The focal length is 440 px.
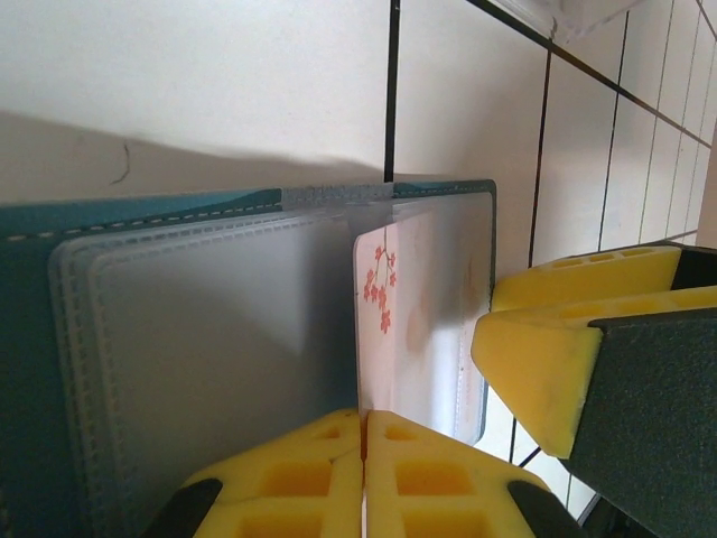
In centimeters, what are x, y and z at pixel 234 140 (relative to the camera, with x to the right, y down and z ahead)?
(-2.5, -2.6, 8.9)

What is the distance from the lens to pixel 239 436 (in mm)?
87

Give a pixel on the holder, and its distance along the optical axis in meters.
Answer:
(22, 370), 0.064 meters

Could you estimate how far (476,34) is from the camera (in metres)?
0.14

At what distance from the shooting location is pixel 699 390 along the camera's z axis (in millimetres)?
89

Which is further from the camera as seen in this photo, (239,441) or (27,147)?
(239,441)

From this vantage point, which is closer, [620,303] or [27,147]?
[27,147]

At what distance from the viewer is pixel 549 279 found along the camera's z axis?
0.528ft

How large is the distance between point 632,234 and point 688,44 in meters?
0.18

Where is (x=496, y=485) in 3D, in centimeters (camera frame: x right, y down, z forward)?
(2.0, 3.0, 6.2)

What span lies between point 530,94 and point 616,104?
0.383 feet

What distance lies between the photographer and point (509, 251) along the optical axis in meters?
0.18

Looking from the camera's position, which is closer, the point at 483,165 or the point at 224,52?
the point at 224,52

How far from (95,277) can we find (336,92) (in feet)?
0.23

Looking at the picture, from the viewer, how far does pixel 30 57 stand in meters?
0.06

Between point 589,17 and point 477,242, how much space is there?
0.379 ft

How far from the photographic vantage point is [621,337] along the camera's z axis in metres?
0.09

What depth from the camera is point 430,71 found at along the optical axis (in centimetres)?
13.0
